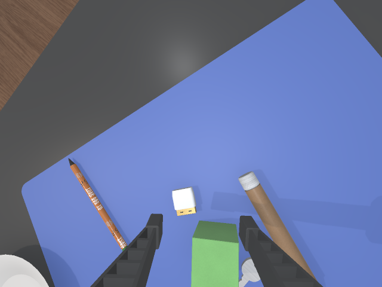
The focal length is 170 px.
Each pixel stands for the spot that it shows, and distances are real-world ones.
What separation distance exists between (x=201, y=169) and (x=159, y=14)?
0.645 feet

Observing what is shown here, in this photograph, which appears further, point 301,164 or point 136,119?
point 136,119

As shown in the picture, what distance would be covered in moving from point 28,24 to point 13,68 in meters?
0.379

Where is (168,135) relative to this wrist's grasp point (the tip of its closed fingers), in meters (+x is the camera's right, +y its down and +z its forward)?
(-0.034, -0.075, 0.059)

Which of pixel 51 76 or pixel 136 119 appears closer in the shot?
pixel 136 119

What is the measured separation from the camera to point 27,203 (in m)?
0.228

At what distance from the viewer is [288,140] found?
171 mm

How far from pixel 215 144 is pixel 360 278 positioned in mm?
174

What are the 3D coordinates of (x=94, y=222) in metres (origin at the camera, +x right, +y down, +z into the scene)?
(-0.117, 0.094, 0.207)

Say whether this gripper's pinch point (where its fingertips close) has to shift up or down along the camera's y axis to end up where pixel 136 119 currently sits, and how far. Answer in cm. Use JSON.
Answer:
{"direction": "up", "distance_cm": 9.3}

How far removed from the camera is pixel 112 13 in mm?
226

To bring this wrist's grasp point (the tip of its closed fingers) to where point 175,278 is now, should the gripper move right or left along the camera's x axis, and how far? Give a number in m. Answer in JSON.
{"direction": "left", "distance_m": 0.024}

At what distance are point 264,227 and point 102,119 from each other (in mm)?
221

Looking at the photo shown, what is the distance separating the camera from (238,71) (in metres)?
0.185

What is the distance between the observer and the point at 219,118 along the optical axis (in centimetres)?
18.6

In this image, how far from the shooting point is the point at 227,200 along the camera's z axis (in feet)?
0.584

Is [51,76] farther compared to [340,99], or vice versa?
[51,76]

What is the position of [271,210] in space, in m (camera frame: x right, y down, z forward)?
(0.073, 0.061, 0.155)

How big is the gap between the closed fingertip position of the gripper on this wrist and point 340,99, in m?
0.174

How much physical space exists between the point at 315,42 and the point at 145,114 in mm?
194

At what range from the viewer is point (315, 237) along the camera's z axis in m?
0.160

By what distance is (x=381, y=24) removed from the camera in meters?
0.164

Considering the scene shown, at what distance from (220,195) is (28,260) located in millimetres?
266

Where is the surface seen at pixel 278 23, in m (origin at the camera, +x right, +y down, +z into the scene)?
(0.092, -0.126, 0.181)

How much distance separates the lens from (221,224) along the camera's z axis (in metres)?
0.171
